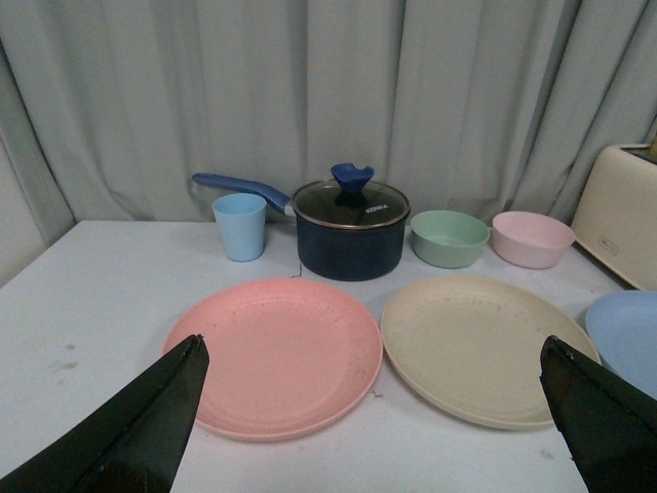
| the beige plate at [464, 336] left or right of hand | right |
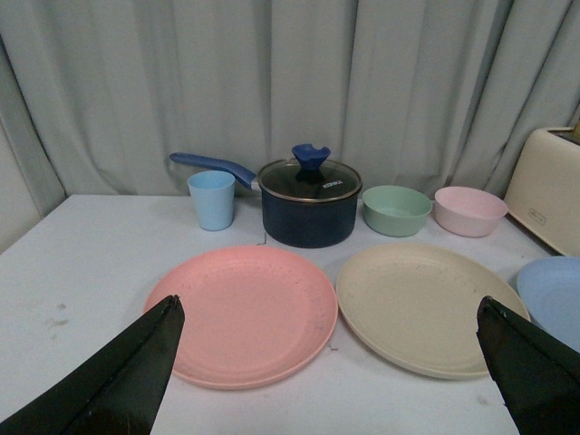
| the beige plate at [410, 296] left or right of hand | right |
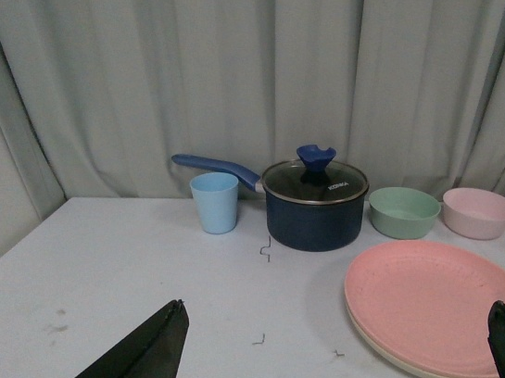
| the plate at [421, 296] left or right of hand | right |
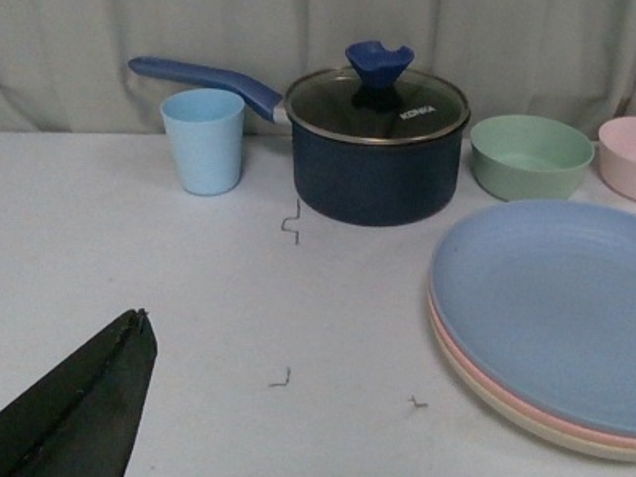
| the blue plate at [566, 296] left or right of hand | right |
